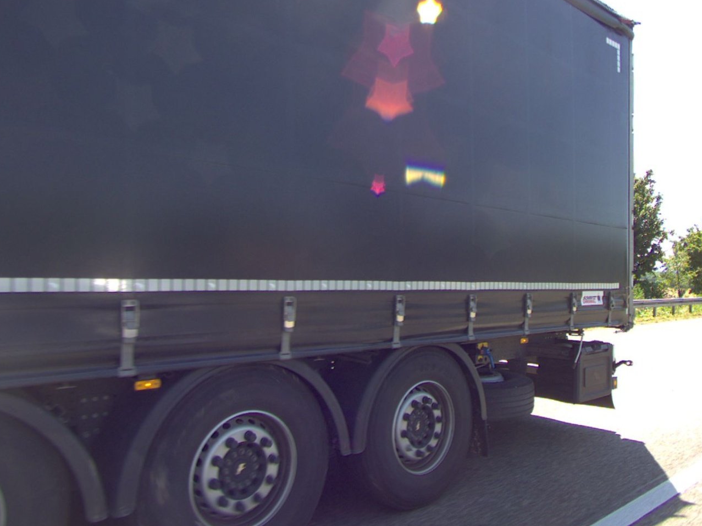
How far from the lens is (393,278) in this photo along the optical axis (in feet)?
10.3

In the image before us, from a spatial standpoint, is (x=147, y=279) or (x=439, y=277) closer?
(x=147, y=279)

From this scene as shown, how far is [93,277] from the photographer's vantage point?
2.09 meters

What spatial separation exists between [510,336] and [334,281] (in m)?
2.16

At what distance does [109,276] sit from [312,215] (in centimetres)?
109

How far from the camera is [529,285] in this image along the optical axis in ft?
13.6

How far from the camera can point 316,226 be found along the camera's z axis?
290 cm

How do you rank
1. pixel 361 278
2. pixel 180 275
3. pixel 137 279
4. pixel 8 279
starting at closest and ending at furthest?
pixel 8 279 → pixel 137 279 → pixel 180 275 → pixel 361 278

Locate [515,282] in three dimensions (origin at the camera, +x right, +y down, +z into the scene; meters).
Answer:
(1.21, 0.14, 3.99)

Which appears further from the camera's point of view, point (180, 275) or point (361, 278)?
point (361, 278)

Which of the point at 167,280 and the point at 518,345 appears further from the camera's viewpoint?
the point at 518,345

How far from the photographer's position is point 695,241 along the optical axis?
39987 millimetres

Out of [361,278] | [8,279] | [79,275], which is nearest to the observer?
[8,279]

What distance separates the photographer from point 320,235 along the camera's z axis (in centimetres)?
291

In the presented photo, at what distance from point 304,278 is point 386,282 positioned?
1.84 feet

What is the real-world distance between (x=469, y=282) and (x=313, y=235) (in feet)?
3.93

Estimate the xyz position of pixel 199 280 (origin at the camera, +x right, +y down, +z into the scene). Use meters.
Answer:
(-0.66, 0.07, 2.39)

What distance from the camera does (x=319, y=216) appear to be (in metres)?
2.92

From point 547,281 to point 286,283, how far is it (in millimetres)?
2505

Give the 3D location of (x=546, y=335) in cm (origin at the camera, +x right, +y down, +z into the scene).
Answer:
(194, 69, 535)

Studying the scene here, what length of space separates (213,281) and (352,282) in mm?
783

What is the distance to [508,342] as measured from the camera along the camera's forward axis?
4860mm

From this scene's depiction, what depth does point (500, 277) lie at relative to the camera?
3.85 meters
